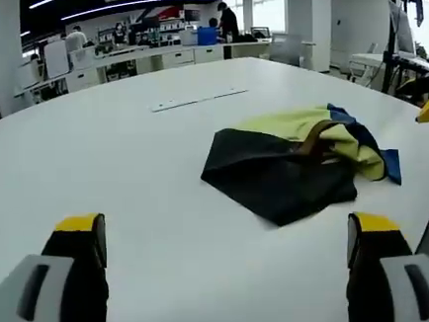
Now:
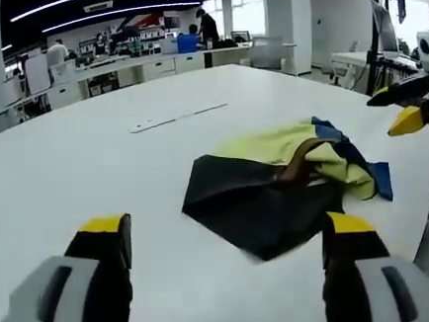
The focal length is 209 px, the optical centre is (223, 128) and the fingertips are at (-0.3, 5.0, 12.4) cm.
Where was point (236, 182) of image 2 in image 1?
[255, 153]
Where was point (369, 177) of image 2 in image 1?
[379, 158]
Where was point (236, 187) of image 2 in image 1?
[255, 157]
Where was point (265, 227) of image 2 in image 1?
[280, 195]
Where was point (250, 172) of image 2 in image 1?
[268, 145]
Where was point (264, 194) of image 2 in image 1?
[280, 164]
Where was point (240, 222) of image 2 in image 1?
[257, 189]
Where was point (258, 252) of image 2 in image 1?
[273, 218]
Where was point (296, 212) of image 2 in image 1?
[309, 184]
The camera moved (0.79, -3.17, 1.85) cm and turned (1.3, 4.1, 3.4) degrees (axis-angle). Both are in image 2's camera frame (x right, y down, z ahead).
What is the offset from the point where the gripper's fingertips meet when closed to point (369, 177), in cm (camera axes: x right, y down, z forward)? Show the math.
In image 1: (379, 158)
Lens distortion: too large to triangulate
Depth by eye ≈ 23.2 cm
Right of the camera ≈ 20.2 cm
Down from the camera ≈ 6.8 cm
From the fingertips = (right, down, depth) − fingertips = (20.2, 6.8, 23.2) − (-0.3, 5.0, 12.4) = (20.5, 1.8, 10.8) cm
Is that point where the fingertips would close? no
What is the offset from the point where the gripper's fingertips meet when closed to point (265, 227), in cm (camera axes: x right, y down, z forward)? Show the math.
In image 1: (280, 195)
Lens distortion: too large to triangulate
Depth by eye ≈ 21.0 cm
Right of the camera ≈ 4.7 cm
Down from the camera ≈ 11.0 cm
From the fingertips = (right, down, depth) − fingertips = (4.7, 11.0, 21.0) − (-0.3, 5.0, 12.4) = (5.0, 6.0, 8.6) cm
Is that point where the fingertips would close? no
